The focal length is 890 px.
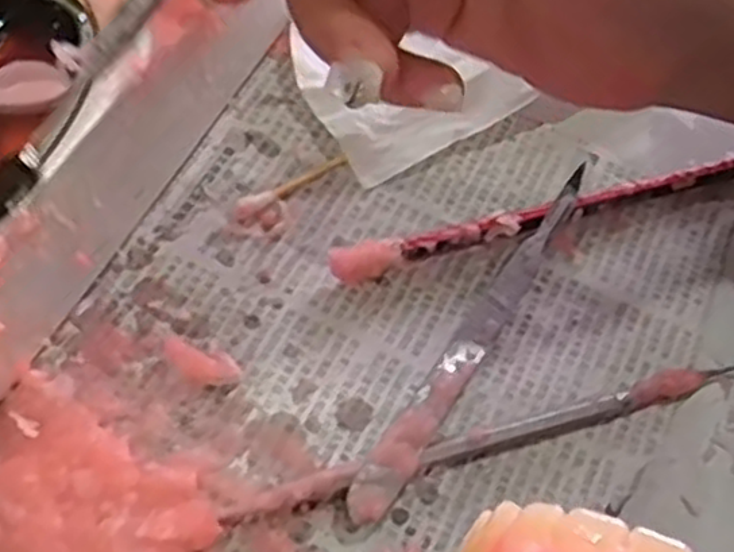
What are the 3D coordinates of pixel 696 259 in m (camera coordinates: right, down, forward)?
(0.107, -0.005, 0.285)

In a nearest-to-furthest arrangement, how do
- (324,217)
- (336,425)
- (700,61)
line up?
(700,61)
(336,425)
(324,217)

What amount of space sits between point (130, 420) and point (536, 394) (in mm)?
114

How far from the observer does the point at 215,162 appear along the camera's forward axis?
29.0cm

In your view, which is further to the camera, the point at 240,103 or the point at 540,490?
the point at 240,103

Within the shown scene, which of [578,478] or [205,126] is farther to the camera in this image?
[205,126]

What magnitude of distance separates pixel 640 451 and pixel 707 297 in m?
0.061

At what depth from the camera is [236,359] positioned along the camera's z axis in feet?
0.829

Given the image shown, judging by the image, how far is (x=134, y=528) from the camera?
0.222m

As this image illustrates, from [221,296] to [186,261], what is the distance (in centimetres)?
1.6

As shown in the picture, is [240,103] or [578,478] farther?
[240,103]

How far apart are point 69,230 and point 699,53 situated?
0.545 ft

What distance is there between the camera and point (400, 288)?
0.271 metres

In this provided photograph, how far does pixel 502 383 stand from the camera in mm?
256

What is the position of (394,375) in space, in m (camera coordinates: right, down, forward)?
(0.008, 0.029, 0.254)

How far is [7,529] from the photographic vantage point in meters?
0.219

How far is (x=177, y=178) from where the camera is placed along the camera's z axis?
0.286 meters

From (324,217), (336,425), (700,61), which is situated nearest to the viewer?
(700,61)

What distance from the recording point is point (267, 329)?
10.22 inches

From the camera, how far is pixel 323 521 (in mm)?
232

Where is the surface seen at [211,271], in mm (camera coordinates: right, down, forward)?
(-46, -1, 267)

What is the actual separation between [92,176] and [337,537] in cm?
11.4

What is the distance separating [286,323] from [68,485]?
0.241ft
